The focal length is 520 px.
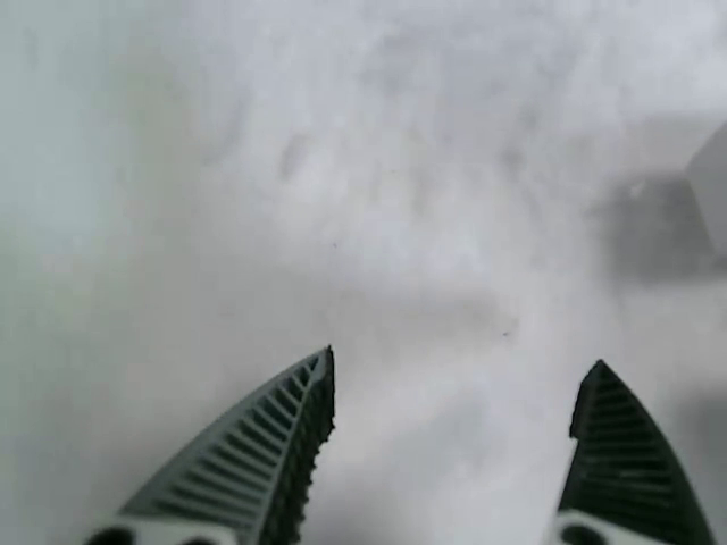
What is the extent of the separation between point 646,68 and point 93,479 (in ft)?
0.628

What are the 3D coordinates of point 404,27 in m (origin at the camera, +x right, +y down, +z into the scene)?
(0.014, -0.065, 0.141)

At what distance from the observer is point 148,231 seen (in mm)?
152

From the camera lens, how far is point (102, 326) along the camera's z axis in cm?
15.5

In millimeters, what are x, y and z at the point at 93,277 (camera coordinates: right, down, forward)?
(-77, 3, 155)

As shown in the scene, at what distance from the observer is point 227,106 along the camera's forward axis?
0.149 metres

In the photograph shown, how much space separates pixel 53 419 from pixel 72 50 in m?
0.111

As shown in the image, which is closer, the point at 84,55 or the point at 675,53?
the point at 675,53

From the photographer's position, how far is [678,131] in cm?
13.1

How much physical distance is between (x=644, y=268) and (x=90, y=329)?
0.156 meters

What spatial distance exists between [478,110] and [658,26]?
4.9 centimetres

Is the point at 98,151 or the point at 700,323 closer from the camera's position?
the point at 700,323

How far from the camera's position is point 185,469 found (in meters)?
0.085

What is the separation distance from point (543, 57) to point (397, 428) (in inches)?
4.18

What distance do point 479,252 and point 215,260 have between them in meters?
0.075

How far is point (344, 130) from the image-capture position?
14.4 cm

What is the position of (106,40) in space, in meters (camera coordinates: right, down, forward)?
(-0.073, -0.067, 0.154)

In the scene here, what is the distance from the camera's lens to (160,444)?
0.151 meters

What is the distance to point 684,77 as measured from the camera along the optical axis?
13.1 cm

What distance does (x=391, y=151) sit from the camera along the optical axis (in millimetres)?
142
